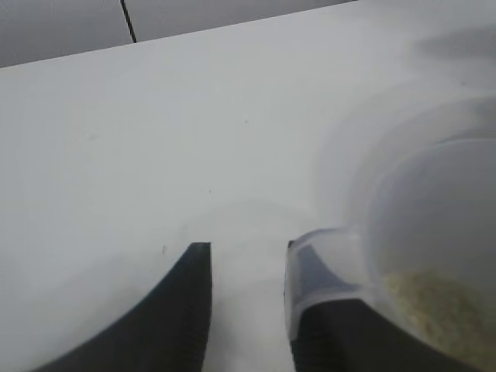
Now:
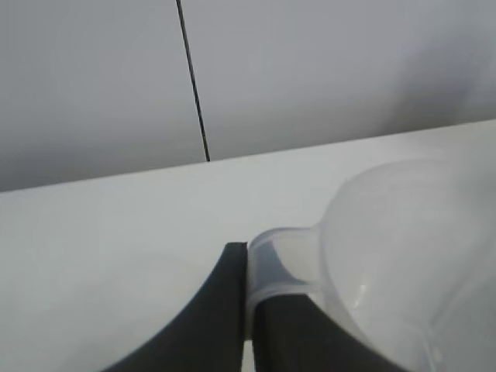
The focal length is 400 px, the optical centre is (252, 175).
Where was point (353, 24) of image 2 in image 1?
out of view
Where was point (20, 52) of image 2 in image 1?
out of view
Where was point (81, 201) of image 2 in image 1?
out of view
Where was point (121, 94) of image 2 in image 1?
out of view
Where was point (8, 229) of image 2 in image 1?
out of view
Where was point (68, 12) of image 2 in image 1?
out of view
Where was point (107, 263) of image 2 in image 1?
[10, 160]
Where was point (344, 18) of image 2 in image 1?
out of view
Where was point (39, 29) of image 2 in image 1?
out of view
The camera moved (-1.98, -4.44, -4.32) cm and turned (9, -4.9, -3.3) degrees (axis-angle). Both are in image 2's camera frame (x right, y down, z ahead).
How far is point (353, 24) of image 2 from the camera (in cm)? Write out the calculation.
Same point in image 1: out of view, so can't triangulate
Depth ≈ 41.6 cm
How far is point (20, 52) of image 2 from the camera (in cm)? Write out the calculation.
Same point in image 1: out of view, so can't triangulate
Depth ≈ 37.7 cm
